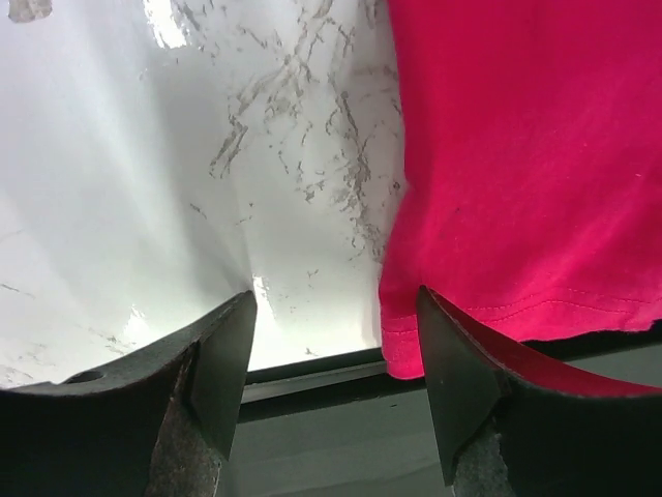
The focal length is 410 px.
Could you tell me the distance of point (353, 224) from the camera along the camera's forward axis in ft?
0.45

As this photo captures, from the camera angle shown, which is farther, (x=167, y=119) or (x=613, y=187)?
(x=613, y=187)

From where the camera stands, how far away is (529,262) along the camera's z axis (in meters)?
0.15

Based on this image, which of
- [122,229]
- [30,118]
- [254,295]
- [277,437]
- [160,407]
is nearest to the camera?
[160,407]

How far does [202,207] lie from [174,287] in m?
0.04

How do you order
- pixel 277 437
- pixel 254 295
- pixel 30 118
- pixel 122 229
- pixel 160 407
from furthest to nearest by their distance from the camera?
pixel 277 437 → pixel 254 295 → pixel 122 229 → pixel 30 118 → pixel 160 407

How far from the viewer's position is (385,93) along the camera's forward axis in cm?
11.5

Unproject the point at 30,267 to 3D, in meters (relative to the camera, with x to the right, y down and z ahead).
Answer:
(-0.100, 0.006, 0.131)

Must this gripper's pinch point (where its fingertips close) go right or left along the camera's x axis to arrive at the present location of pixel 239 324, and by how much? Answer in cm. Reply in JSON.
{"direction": "left", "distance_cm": 2.9}

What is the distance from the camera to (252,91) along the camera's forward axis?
11.0 cm

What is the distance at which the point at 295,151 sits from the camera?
0.398 ft

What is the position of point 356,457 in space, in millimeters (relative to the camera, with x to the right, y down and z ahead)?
(11, 112, 218)

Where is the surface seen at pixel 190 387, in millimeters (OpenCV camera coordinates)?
(-32, 30, 87)

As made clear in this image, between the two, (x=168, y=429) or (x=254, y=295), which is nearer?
(x=168, y=429)

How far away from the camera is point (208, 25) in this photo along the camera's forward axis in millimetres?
100

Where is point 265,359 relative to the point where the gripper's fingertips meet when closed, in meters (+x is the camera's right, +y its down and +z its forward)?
(-0.029, 0.028, 0.022)

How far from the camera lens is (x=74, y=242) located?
0.421 feet

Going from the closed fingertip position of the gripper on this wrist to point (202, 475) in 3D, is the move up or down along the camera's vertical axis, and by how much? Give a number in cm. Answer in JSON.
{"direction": "down", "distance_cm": 3.5}

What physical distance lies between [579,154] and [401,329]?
0.09 m

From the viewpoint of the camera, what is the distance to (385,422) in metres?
0.20

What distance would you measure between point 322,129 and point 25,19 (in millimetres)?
75

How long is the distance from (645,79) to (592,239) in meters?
0.06

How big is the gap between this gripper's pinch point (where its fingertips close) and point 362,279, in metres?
0.01

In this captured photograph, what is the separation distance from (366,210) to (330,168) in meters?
0.02

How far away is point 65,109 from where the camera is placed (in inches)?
4.17

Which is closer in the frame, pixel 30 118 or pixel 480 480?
pixel 480 480

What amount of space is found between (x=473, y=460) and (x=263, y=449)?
0.473ft
